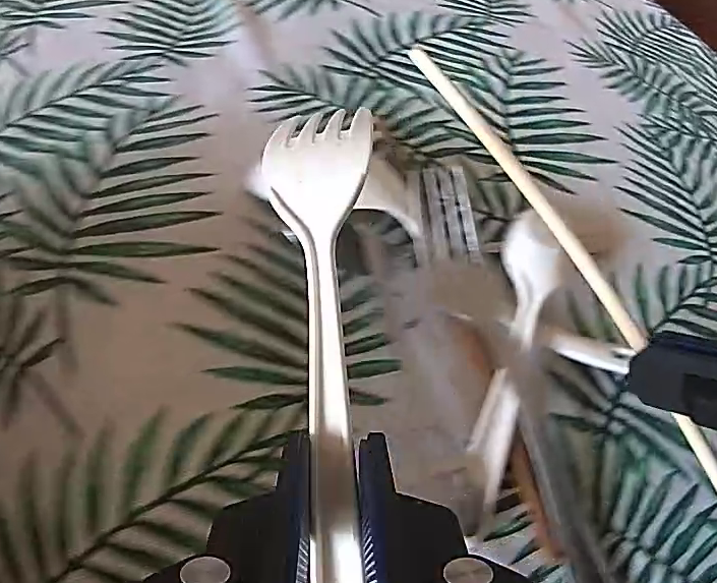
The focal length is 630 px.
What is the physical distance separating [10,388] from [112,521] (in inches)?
2.37

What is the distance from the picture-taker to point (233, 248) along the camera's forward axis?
23.4 cm

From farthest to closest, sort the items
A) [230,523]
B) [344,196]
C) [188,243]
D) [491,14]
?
[491,14], [188,243], [344,196], [230,523]

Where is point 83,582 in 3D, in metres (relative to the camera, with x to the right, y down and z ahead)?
(-0.079, 0.084, 0.155)

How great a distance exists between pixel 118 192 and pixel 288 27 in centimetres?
15.4

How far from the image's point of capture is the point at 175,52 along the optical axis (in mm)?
308

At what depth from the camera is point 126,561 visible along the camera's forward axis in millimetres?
161

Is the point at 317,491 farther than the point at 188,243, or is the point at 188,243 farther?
the point at 188,243

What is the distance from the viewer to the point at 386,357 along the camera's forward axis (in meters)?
0.215

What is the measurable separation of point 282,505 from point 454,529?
28 millimetres

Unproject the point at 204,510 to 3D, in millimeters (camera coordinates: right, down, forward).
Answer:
(-45, 65, 175)

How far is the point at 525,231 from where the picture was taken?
236 mm

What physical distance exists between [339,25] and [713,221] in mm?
234

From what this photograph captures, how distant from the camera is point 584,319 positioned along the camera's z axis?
0.236 metres

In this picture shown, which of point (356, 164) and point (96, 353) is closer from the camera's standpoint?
point (96, 353)

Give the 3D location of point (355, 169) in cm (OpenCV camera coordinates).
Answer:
(-0.1, -4.4, 22.3)

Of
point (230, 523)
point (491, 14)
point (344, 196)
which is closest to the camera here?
point (230, 523)

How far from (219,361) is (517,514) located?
0.110 m

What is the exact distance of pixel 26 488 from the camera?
168 millimetres

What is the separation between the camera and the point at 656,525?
188mm

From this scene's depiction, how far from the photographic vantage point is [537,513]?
0.186 m

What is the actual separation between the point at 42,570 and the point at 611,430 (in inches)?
7.65
